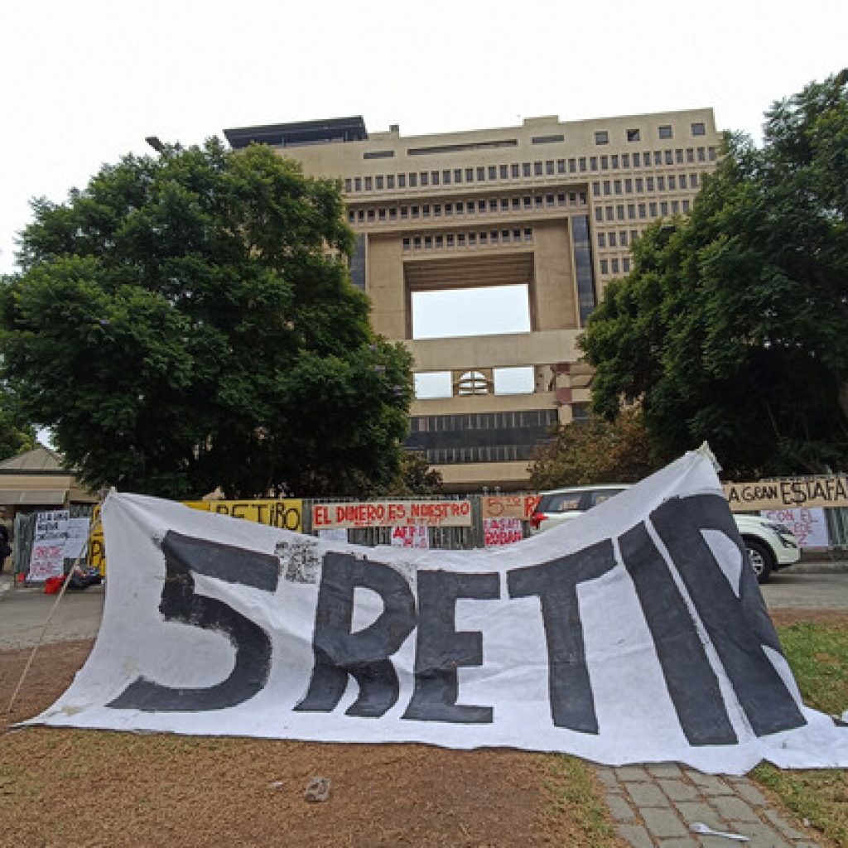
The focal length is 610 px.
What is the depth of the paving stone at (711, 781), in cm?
328.3
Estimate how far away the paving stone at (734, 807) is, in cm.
299.4
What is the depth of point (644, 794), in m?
3.172
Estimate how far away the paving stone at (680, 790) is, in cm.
321.5
